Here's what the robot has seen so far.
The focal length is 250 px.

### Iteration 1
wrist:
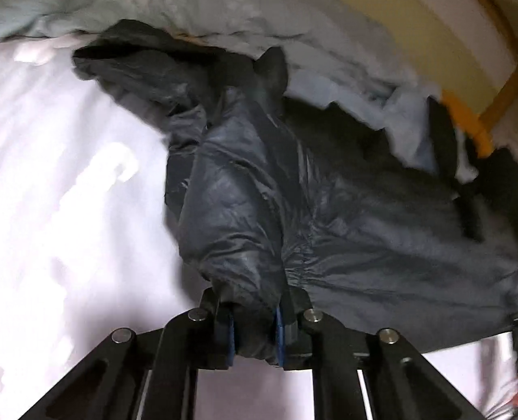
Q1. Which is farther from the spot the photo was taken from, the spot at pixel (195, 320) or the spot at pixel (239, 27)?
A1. the spot at pixel (239, 27)

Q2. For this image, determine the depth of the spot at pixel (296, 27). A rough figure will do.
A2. 0.46 metres

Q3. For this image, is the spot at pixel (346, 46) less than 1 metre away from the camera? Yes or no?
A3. yes

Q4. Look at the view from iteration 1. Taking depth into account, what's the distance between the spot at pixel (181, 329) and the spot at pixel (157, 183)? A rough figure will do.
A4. 0.15 metres


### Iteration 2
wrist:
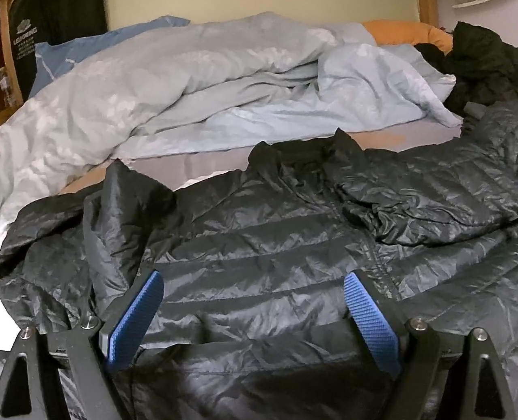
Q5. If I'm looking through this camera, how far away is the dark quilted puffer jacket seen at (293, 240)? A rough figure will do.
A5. 0.22 metres

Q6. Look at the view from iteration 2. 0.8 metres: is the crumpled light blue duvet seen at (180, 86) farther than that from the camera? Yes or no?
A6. no

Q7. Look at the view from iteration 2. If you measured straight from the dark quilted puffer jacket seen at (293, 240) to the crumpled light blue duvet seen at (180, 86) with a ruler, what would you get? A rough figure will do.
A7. 0.44 metres

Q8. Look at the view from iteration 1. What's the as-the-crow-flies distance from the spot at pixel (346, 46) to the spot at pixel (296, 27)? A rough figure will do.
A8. 0.16 metres

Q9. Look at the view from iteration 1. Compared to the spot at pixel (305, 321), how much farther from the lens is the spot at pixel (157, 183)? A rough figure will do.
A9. 0.11 metres

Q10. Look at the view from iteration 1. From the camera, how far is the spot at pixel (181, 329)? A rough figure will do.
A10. 0.07 metres

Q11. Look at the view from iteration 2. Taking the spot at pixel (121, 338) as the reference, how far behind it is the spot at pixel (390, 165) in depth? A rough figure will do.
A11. 0.19 metres

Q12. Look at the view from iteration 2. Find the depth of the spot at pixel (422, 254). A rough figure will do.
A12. 0.18 metres

